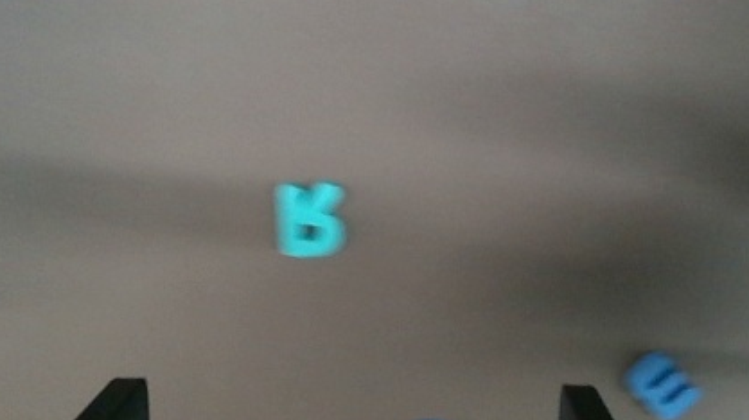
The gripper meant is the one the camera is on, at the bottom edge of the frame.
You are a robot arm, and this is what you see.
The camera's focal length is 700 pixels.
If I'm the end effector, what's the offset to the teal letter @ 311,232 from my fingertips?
3.0 cm to the left, 1.3 cm up, 15.9 cm forward
